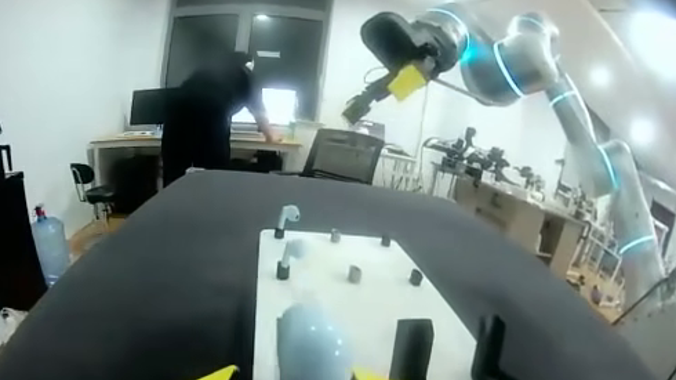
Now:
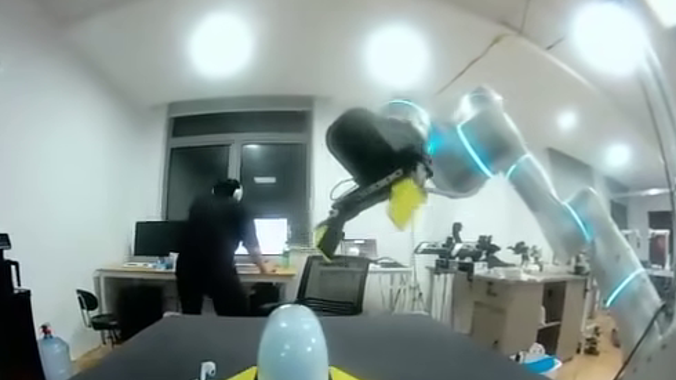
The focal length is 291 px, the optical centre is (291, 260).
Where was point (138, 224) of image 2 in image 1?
[135, 93]
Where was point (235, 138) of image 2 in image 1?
[245, 9]
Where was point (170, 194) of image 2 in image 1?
[171, 61]
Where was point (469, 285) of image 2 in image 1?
[474, 190]
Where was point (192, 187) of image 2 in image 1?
[195, 55]
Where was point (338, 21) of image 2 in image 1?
out of view
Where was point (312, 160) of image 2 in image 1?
[327, 39]
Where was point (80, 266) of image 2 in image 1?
[74, 139]
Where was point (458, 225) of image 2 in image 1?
[472, 130]
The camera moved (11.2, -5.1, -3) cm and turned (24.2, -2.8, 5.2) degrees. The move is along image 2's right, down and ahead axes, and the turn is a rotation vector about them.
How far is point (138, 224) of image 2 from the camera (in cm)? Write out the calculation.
In image 1: (135, 93)
Lens distortion: too large to triangulate
Estimated depth: about 247.5 cm
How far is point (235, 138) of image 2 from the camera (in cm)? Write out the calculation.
In image 1: (245, 9)
Lens distortion: too large to triangulate
Estimated depth: about 285.1 cm
